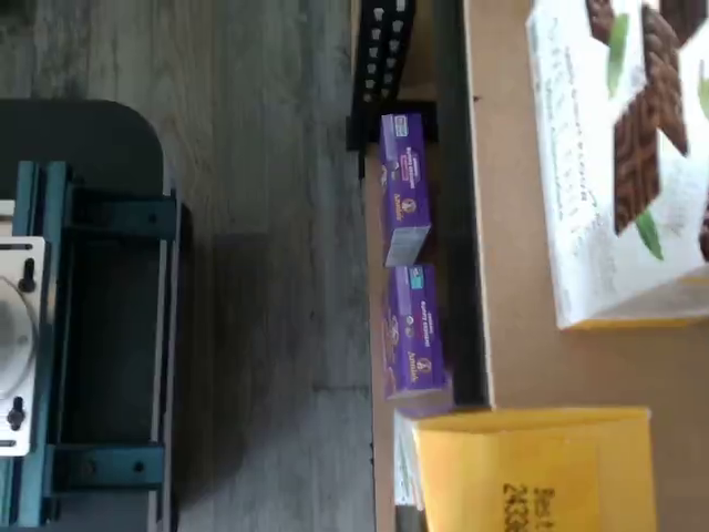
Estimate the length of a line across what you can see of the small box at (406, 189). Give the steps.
True size ~ 5.4 cm
Edge pixels: (382, 190), (426, 189)
Size in the image = sqrt((426 - 382)**2 + (190 - 189)**2) = 44 px
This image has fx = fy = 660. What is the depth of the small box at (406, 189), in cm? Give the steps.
Distance = focal length * true size / size in the image = 660 * 5.4 / 44 = 81.0 cm
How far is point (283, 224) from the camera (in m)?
1.054
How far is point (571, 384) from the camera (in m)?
0.277
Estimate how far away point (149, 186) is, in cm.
70.3
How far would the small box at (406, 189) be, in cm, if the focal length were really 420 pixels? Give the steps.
Distance = focal length * true size / size in the image = 420 * 5.4 / 44 = 51.5 cm
